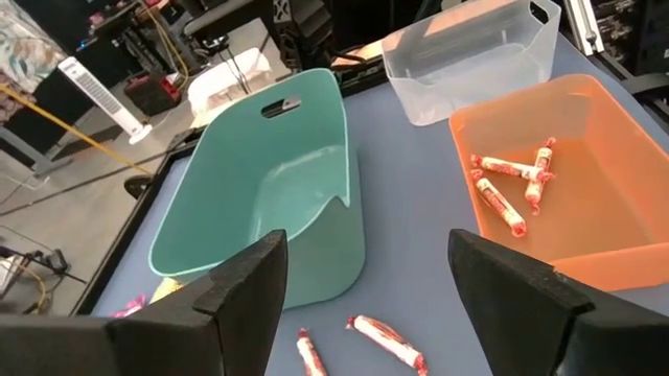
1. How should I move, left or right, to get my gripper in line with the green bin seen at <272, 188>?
Looks like left.
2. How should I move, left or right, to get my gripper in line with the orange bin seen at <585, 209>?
Looks like right.
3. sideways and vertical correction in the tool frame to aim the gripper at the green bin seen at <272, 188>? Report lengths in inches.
Move 4 in left and 4 in down.
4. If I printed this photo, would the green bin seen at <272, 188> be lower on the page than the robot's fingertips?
No.
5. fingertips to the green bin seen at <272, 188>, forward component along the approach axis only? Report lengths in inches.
15 in in the pointing direction.
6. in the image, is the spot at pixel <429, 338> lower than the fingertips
Yes.
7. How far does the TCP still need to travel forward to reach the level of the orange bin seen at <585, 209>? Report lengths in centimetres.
17 cm in the pointing direction.
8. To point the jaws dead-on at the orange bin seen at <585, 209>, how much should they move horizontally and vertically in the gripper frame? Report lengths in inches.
It's 8 in right and 2 in down.
